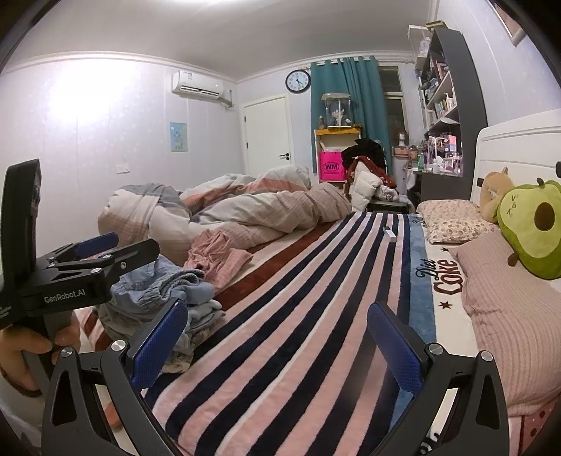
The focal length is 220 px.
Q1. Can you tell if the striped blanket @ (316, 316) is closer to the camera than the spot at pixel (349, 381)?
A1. no

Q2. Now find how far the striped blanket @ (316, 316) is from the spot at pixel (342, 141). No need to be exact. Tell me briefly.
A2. About 275 cm apart.

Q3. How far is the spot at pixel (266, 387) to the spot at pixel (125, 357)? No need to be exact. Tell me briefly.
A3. 29 cm

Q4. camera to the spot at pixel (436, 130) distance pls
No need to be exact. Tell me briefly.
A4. About 166 cm from the camera.

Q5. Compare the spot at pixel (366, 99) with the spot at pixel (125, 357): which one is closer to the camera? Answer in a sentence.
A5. The nearer one is the spot at pixel (125, 357).

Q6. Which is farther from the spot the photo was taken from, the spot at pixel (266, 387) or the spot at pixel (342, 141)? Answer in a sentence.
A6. It would be the spot at pixel (342, 141).

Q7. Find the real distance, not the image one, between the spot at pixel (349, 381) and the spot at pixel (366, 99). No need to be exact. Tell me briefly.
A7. 308 cm or so.

